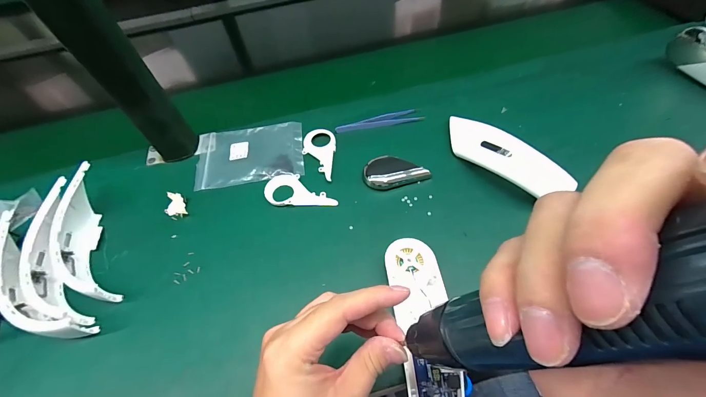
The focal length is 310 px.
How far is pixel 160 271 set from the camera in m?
0.353

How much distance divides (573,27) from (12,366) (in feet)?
3.263

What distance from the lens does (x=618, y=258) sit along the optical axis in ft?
0.234

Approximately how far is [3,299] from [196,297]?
17.8 centimetres

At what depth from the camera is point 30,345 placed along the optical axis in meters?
0.312

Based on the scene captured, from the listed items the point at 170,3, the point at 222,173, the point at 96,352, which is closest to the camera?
the point at 96,352

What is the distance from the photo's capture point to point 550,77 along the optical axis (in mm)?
492

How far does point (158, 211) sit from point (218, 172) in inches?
3.55

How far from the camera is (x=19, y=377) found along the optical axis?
0.300 metres

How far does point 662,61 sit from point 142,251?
2.569 feet

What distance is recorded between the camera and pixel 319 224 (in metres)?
0.372

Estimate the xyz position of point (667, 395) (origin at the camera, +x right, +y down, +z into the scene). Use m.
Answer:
(0.092, 0.058, 0.091)

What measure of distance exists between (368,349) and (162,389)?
224mm

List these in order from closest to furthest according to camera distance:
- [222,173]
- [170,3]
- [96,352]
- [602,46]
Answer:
[96,352], [222,173], [602,46], [170,3]

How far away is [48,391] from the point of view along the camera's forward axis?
29.6 centimetres

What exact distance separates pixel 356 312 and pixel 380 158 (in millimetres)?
254

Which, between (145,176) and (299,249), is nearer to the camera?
(299,249)

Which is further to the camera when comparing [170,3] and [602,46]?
[170,3]

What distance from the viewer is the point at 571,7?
0.681 meters

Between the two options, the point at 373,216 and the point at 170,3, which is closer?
the point at 373,216

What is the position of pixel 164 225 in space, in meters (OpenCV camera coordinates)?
(-0.236, 0.034, 0.390)

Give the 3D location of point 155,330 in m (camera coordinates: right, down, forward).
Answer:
(-0.206, 0.137, 0.323)

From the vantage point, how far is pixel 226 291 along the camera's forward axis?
13.29 inches
